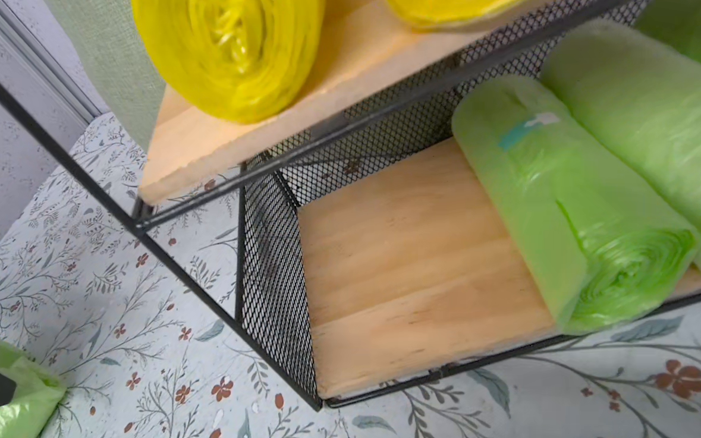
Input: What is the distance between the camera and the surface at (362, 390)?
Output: 23.0cm.
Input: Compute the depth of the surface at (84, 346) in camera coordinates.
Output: 34.0cm.
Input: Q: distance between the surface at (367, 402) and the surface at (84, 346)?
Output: 28.9cm.
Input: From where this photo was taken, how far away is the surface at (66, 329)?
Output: 36.8cm.
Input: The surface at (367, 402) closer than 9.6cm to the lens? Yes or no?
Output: No.
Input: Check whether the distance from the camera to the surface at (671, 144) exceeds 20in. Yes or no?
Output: No.
